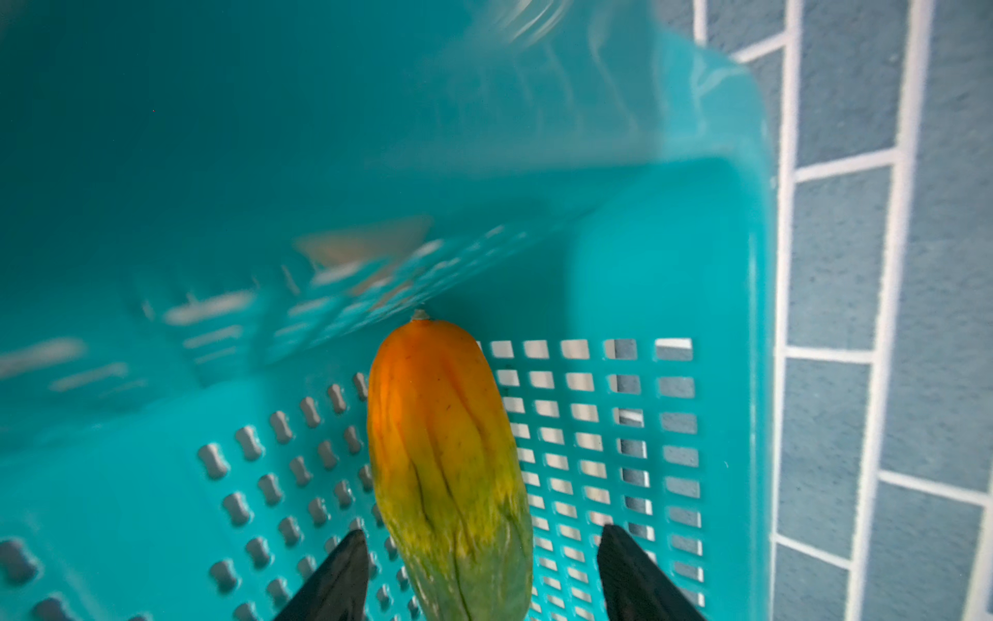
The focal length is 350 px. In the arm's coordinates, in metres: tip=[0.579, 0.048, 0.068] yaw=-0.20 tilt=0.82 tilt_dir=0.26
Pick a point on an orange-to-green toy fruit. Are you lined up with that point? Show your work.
Orange-to-green toy fruit: at (442, 451)
Spot straight below the gripper: (453, 521)
Offset right in the image ≈ -0.001 m
Offset up in the image ≈ 0.020 m
Image right, in the arm's axes = (cos(yaw), sin(yaw)) = (cos(-0.20), sin(-0.20)) = (0.980, -0.199)
Image up, in the arm's axes = (-sin(yaw), cos(yaw)) = (0.199, 0.980)
Move = offset right * image right + offset up * image up = -0.001 * (0.980, -0.199) + 0.020 * (0.199, 0.980) = (0.003, 0.020) m
Target = tip + move = (0.579, 0.048) + (0.003, 0.020) = (0.582, 0.068) m
Length of the move = sqrt(0.003^2 + 0.020^2) = 0.02022 m
Lined up (within 0.02 m)? 0.02022 >= 0.02, so no
